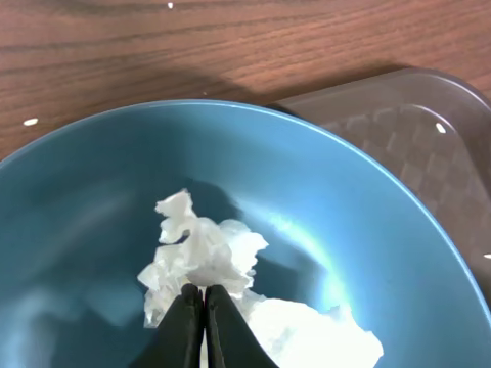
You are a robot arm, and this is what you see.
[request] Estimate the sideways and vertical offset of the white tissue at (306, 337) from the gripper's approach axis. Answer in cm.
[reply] Move 3.8 centimeters to the right and 2.9 centimeters down.
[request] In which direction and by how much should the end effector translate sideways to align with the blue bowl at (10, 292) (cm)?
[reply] From here, 7.3 centimeters to the left.
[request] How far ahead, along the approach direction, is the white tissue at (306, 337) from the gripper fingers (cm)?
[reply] I'd say 1.1 centimeters.
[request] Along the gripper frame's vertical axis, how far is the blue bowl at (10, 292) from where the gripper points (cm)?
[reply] In gripper coordinates, the vertical correction needed to align with the blue bowl at (10, 292) is 2.2 centimeters down.
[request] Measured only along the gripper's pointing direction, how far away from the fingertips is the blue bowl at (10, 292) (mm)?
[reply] It's 25 millimeters.
